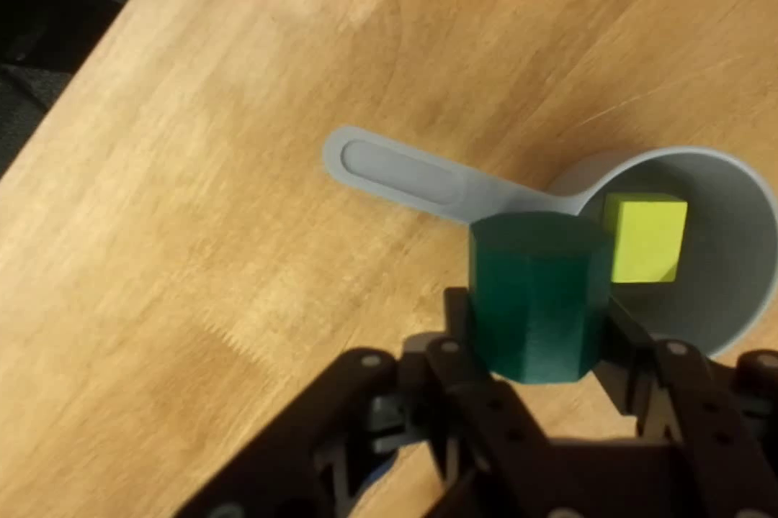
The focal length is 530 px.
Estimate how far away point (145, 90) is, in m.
0.213
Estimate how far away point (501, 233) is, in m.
0.152
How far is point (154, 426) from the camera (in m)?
0.254
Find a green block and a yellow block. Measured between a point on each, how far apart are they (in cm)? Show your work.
Green block: pixel (540, 295), depth ≈ 13.9 cm
Yellow block: pixel (648, 241), depth ≈ 19.6 cm
Difference across the image ≈ 5.5 cm
Depth difference = 19.6 − 13.9 = 5.7 cm
Total distance = √(difference across the image² + depth difference²) = √(5.5² + 5.7²) = 7.9 cm
